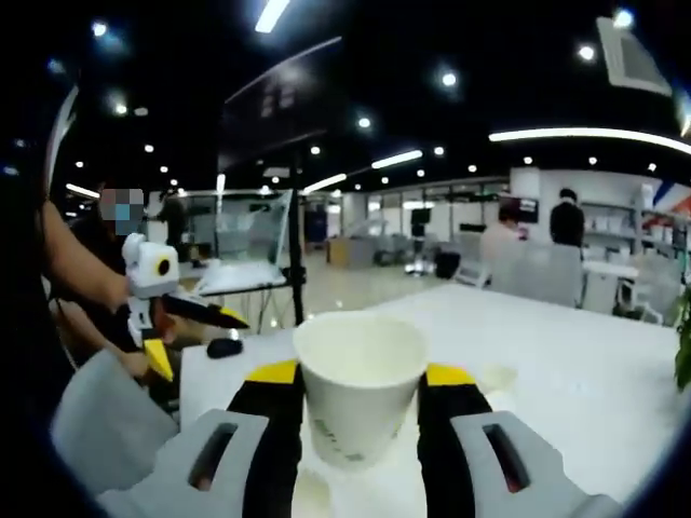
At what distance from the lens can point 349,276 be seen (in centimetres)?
495.9

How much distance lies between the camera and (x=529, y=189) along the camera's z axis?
3.703 metres

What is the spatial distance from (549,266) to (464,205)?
5.378 m

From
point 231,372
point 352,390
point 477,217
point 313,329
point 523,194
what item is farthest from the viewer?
point 477,217

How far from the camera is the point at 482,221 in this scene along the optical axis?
209.40 inches

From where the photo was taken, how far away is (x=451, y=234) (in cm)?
577.6

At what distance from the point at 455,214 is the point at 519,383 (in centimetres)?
602.9

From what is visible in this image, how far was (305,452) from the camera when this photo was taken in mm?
223

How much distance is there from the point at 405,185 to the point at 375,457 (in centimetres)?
630.4

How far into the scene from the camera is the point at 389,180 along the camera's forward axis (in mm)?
5951

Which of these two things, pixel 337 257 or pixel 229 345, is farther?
pixel 337 257

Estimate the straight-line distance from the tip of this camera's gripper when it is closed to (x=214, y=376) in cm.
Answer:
43.0

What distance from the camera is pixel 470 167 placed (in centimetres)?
447.4

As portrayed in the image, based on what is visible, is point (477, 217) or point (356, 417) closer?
point (356, 417)

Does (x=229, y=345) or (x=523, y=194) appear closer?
(x=229, y=345)

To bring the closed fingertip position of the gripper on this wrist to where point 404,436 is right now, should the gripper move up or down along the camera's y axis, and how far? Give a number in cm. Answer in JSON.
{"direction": "down", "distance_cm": 19.7}

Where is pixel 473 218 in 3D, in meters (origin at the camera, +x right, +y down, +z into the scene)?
(3.105, -1.168, 5.460)

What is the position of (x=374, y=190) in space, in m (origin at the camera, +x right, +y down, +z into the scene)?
(0.476, -1.972, 6.052)

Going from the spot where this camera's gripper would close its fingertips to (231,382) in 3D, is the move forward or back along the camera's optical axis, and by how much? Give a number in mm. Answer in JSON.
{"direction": "forward", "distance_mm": 230}

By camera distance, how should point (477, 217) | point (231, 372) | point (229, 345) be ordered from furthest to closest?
point (477, 217), point (229, 345), point (231, 372)

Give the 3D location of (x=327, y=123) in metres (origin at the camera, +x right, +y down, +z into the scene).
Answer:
(-0.071, -0.339, 0.482)

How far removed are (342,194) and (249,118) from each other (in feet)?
18.904

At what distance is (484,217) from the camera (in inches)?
206.19

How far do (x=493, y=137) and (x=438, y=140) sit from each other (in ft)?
3.971

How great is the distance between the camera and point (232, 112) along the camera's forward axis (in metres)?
0.644

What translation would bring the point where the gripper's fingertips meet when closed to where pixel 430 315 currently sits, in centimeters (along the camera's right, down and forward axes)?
(23.8, 12.5, 60.6)

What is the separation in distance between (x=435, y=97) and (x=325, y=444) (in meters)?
3.449
